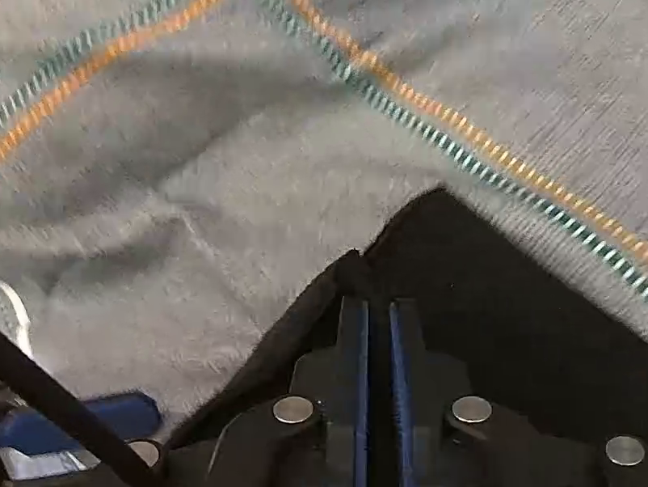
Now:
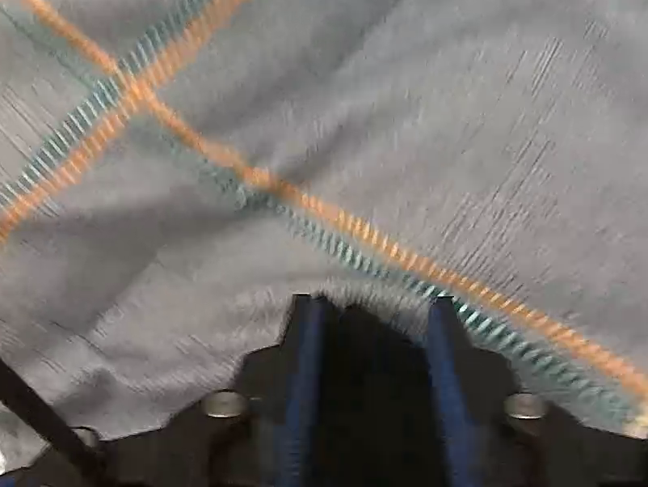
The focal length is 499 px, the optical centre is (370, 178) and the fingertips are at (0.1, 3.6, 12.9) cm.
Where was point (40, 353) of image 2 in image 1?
[104, 197]
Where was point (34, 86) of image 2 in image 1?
out of view
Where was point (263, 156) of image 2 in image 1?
[373, 41]
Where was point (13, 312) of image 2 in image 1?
[85, 149]
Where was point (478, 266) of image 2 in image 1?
[563, 172]
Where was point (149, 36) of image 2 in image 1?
out of view
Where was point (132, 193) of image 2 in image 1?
[241, 49]
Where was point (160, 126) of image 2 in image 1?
out of view
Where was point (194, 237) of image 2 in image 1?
[290, 104]
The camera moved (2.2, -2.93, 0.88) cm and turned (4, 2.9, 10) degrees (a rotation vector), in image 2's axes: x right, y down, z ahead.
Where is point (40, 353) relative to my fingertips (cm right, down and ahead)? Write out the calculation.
Same point in image 1: (104, 197)
Lens distortion: too large to triangulate
Estimated depth ≈ 14.8 cm
Right of the camera ≈ -12.3 cm
Down from the camera ≈ 6.5 cm
Offset = (right, down, depth) − fingertips = (-12.3, 6.5, 14.8) − (0.1, 3.6, 12.9) = (-12.4, 2.9, 1.9) cm
Between the fingers? no
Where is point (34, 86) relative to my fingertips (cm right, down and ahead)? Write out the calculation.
Same point in image 1: out of view, so can't triangulate
Estimated depth ≈ 14.8 cm
Right of the camera ≈ -12.1 cm
Down from the camera ≈ -3.3 cm
Offset = (right, down, depth) − fingertips = (-12.1, -3.3, 14.8) − (0.1, 3.6, 12.9) = (-12.2, -6.9, 1.9) cm
Between the fingers? no
